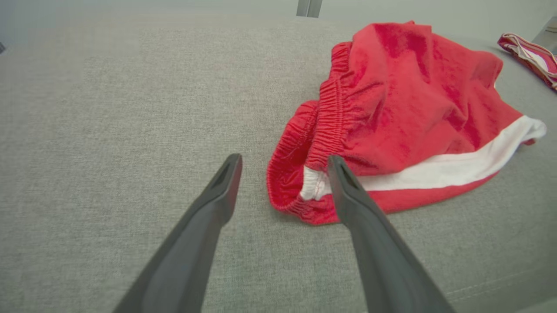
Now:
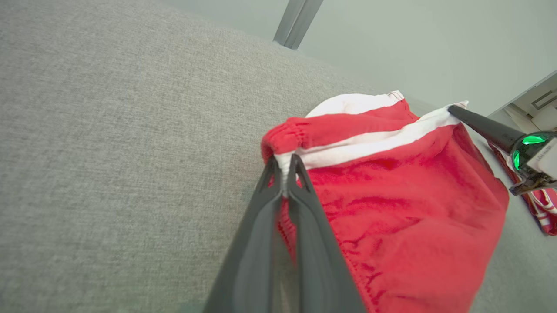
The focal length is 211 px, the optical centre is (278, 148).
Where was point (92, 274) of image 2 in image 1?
[230, 85]
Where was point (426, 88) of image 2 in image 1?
[449, 30]
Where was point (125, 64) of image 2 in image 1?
[216, 31]
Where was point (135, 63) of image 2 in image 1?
[220, 30]
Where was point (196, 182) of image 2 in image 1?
[262, 62]
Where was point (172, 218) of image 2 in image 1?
[255, 72]
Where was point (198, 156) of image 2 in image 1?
[260, 55]
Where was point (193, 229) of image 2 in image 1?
[265, 75]
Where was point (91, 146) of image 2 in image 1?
[216, 55]
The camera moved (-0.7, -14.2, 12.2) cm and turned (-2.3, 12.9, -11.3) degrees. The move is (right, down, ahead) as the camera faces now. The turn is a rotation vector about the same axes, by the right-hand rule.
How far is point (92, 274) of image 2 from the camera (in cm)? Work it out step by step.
In image 1: (230, 85)
Lens distortion: too large to triangulate
Estimated depth ≈ 8.3 cm
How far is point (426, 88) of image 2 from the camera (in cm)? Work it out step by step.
In image 1: (449, 30)
Lens distortion: too large to triangulate
Estimated depth ≈ 77.4 cm
